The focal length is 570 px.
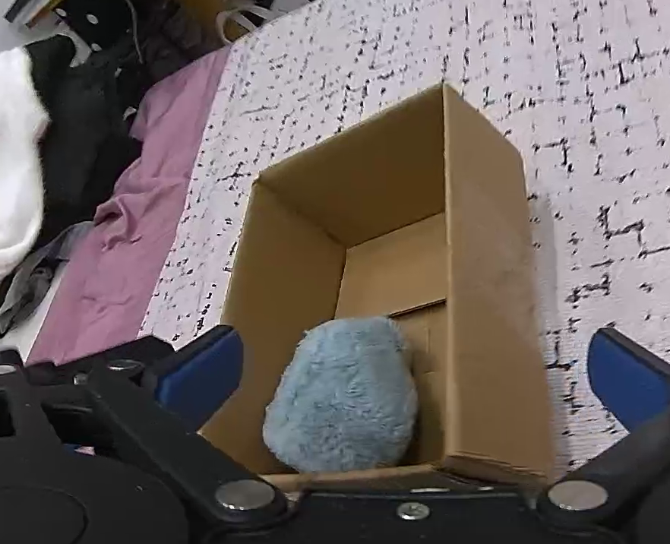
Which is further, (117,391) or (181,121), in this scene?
(181,121)

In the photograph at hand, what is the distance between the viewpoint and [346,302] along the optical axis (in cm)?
39.1

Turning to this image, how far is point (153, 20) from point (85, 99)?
0.73 m

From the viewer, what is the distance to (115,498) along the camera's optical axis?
5.8 centimetres

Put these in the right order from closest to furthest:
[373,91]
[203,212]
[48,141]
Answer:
[373,91], [203,212], [48,141]

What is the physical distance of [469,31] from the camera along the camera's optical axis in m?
0.47

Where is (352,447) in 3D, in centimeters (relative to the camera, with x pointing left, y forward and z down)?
(-0.7, 25.5, 8.2)

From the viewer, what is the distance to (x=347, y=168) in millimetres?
347

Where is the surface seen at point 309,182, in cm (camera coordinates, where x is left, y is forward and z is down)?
(1.7, 36.5, -5.7)

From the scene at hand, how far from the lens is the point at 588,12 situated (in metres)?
0.39

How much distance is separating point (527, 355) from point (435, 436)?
8.4 cm

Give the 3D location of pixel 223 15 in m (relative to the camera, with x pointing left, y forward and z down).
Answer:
(0.245, 1.082, -0.523)

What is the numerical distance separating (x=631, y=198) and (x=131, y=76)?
0.87 m

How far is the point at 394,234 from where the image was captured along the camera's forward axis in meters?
0.39

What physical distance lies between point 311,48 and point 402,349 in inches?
18.27

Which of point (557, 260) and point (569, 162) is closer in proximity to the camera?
point (557, 260)

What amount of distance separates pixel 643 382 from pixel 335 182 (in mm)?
283

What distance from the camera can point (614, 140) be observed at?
32.7 cm

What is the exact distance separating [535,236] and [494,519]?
30.0cm

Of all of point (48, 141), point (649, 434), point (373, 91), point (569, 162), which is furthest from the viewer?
point (48, 141)

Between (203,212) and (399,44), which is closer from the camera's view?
(399,44)

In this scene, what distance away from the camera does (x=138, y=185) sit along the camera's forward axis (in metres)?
0.72

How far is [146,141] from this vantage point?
781 mm
